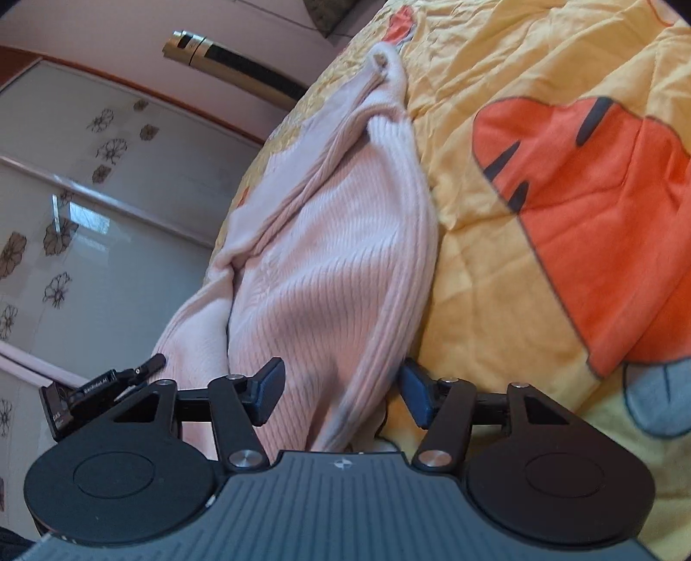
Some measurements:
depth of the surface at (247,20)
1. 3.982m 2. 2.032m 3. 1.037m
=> 3.
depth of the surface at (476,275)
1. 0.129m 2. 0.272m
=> 1.
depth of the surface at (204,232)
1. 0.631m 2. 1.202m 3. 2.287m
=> 2.
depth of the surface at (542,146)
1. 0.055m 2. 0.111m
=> 2.
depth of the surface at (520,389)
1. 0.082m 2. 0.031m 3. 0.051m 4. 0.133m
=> 1.
